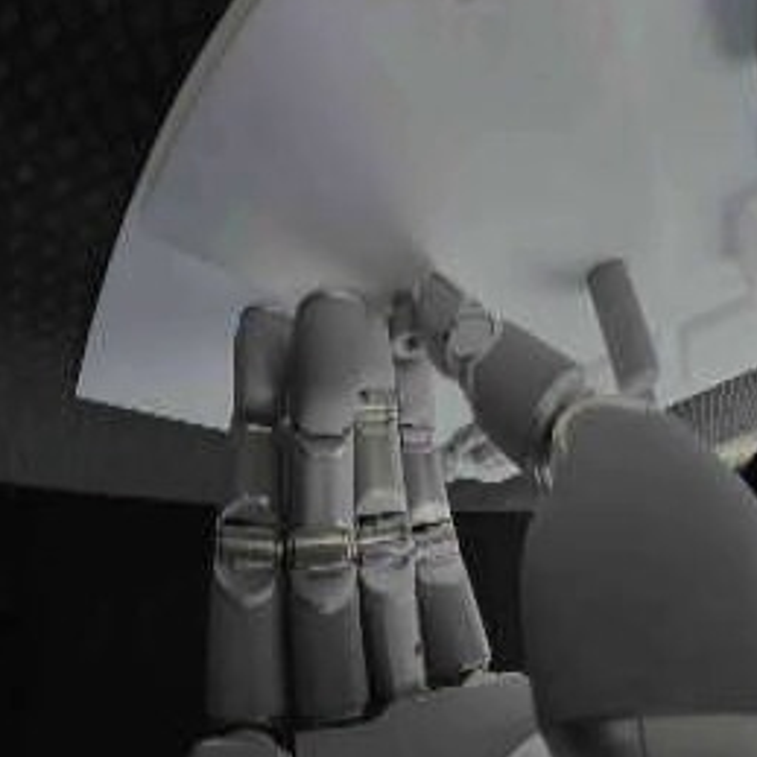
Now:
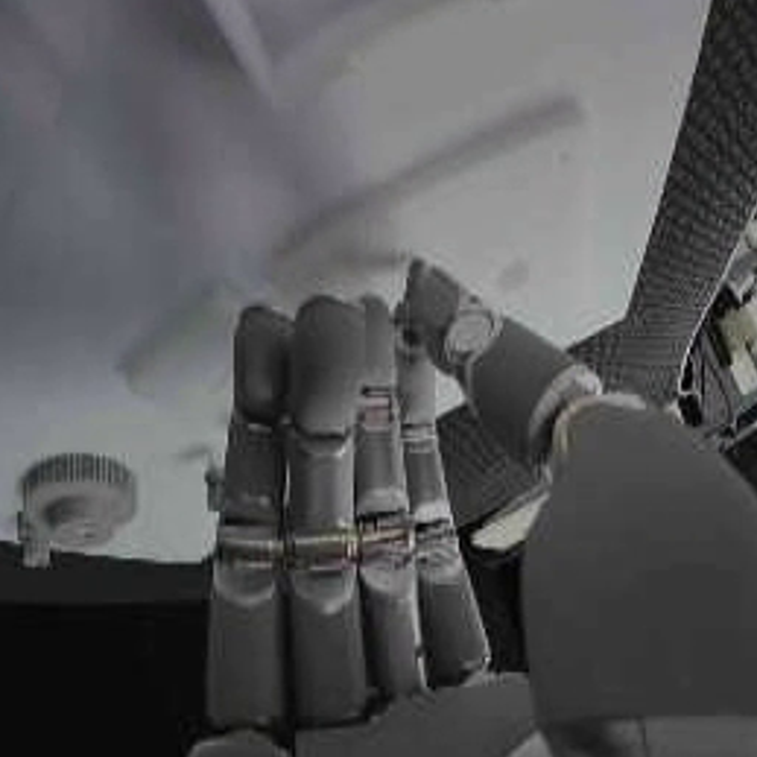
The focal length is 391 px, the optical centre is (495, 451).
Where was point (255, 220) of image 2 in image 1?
[691, 308]
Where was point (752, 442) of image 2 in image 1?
out of view
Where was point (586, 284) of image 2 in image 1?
out of view
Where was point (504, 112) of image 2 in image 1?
out of view
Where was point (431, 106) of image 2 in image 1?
out of view
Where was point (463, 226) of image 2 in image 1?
out of view
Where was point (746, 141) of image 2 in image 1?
out of view
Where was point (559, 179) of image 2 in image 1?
out of view
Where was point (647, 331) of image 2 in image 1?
out of view
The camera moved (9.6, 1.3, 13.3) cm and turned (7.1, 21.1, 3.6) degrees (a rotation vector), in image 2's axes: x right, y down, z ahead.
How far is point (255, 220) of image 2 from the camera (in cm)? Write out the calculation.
Same point in image 1: (691, 308)
Lens distortion: too large to triangulate
Estimated depth ~ 9.4 cm
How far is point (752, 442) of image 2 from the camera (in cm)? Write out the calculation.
Same point in image 1: out of view, so can't triangulate
Estimated depth ~ 109.1 cm
